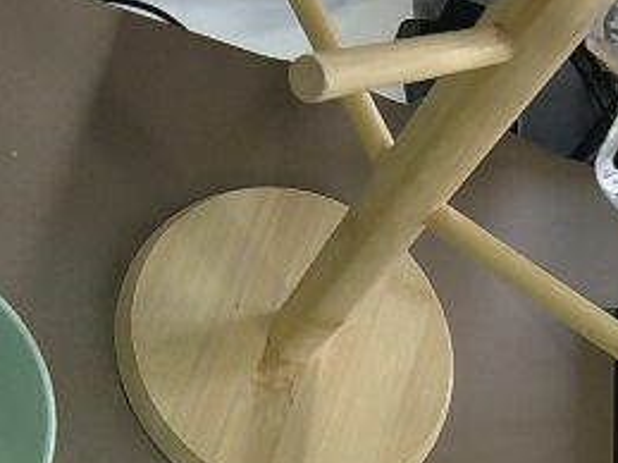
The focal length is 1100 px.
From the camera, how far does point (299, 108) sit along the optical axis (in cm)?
54.1

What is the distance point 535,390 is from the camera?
50.8 cm

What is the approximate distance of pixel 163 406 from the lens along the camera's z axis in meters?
0.434

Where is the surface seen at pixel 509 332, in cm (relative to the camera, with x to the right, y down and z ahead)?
(9.5, 4.8, 51.9)

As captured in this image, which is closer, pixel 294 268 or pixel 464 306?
pixel 294 268

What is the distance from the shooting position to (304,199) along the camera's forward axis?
0.504m

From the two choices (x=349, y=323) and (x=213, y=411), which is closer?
(x=213, y=411)

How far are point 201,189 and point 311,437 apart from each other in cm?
12.6

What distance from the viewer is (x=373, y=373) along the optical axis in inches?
18.55

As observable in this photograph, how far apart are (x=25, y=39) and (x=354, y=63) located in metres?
0.316

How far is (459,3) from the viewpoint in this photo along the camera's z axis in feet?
2.284

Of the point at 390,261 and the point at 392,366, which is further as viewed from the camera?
the point at 392,366

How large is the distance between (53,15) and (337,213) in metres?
0.159

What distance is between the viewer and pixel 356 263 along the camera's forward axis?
38.6 cm

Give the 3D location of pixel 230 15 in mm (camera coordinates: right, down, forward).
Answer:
(-48, -131, 692)

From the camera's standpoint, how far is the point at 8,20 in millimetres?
512

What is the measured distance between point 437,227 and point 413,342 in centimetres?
14.0

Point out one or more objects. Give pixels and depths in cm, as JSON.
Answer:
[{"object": "wooden stand", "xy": [287, 352], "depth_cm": 45.1}]
